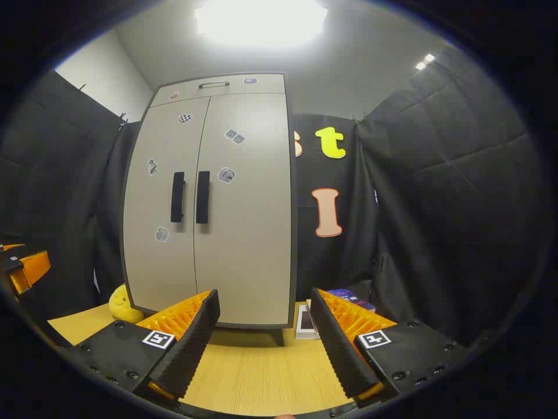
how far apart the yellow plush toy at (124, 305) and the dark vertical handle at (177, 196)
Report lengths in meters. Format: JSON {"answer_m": 0.529}
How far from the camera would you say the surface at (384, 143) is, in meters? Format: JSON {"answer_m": 0.801}
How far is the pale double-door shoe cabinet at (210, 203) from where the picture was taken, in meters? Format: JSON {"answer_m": 0.447}
